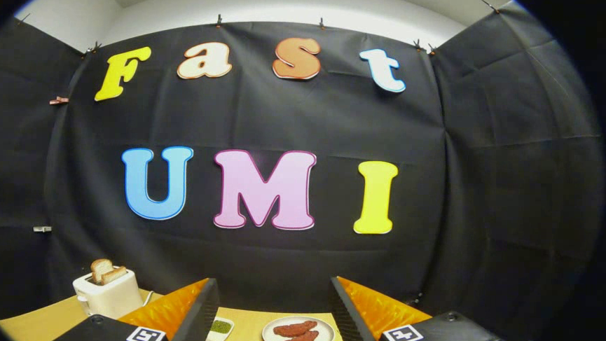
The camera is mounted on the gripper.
dist the toaster at (106,291) to point (454,125)? -> 1.400 m
Please report the distance between the lens and point (171,80). -> 0.777 m
what's the real distance point (179,285) to point (355,240) -> 0.681 m
Is the toaster at (106,291) out past 0.15 m from the camera? Answer yes or no. -> yes
Give the depth of point (372,78) relative to the camera. -> 0.879 m
For this image, is point (179,285) less than 0.27 m away from the camera? Answer yes or no. -> no
What's the z-distance of point (355,240) from the camera? -> 0.754 m
How far back from the lens is point (202,31)? -> 0.831 m
